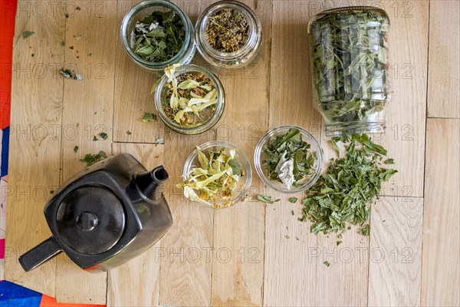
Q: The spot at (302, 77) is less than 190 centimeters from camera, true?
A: Yes.
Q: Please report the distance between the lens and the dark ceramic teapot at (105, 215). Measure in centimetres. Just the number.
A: 78.3
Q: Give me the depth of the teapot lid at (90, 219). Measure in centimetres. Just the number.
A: 75.8
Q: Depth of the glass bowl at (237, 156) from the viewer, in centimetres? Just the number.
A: 93.3
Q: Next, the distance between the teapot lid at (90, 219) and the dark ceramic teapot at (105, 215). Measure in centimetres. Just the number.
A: 2.7
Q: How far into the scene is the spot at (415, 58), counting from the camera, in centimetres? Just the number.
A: 93.6
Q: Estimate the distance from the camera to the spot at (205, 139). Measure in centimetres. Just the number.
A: 93.9
